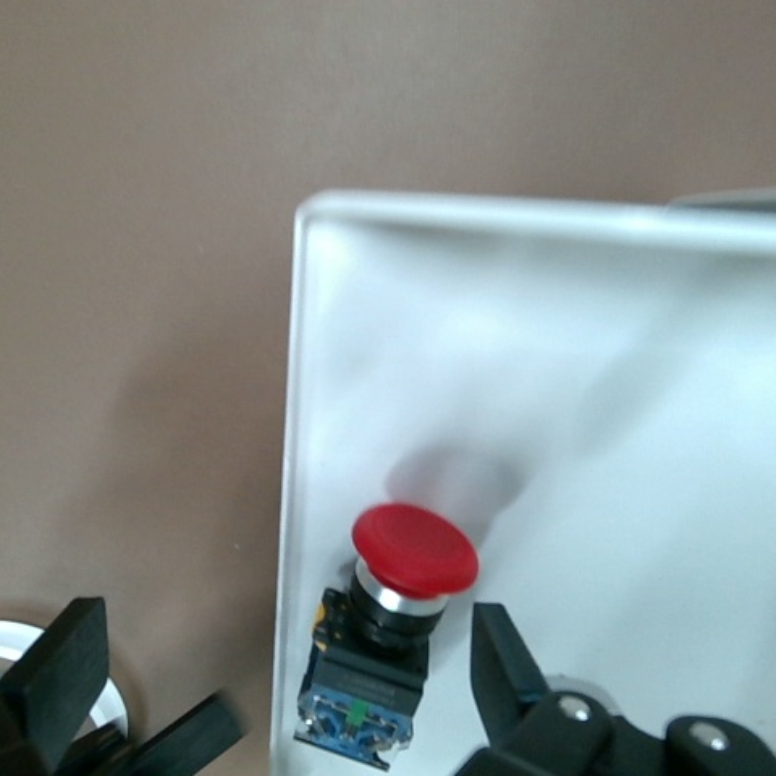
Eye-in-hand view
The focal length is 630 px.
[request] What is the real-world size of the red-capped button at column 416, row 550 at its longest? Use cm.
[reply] close to 3.8 cm
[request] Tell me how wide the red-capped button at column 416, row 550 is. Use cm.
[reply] 2.7 cm, roughly.
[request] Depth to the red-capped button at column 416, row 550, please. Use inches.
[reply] It's about 7.1 in away.
